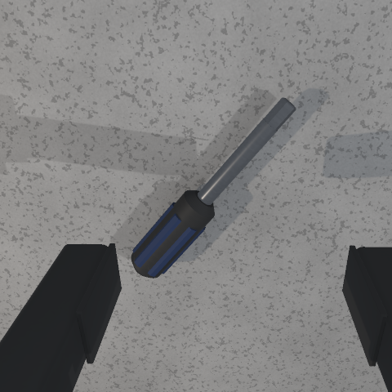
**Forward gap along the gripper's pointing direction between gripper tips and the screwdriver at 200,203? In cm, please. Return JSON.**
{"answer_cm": 5}

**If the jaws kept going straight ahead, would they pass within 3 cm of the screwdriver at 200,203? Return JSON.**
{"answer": true}

